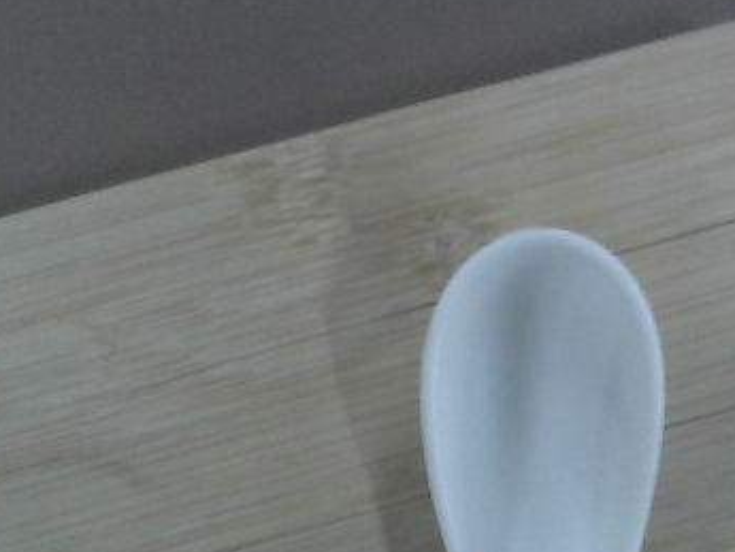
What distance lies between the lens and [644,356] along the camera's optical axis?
0.527ft

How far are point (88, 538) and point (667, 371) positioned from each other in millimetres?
100

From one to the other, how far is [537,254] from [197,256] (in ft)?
0.188

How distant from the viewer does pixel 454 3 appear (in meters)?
0.188

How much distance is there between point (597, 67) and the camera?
17.0 cm

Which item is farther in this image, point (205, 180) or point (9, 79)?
point (9, 79)

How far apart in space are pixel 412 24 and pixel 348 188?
1.52 inches

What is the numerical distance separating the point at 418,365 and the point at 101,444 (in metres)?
0.054

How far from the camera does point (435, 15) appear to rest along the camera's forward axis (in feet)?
0.618

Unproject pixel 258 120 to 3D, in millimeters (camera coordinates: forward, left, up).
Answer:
(189, 20, 29)

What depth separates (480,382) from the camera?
0.524 feet

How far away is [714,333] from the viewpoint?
6.44 inches

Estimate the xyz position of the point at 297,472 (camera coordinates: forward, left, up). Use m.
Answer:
(0.167, 0.012, -0.033)

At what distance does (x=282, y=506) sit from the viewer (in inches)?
6.55

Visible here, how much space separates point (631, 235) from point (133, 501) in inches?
3.73

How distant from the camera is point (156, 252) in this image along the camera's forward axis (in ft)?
0.565

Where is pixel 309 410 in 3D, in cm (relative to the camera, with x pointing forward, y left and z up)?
(16.8, 1.0, -2.3)

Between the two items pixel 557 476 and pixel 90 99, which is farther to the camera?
pixel 90 99

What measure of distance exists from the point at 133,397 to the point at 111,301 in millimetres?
16

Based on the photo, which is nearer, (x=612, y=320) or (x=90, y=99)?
(x=612, y=320)

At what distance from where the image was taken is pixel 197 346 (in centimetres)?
17.0
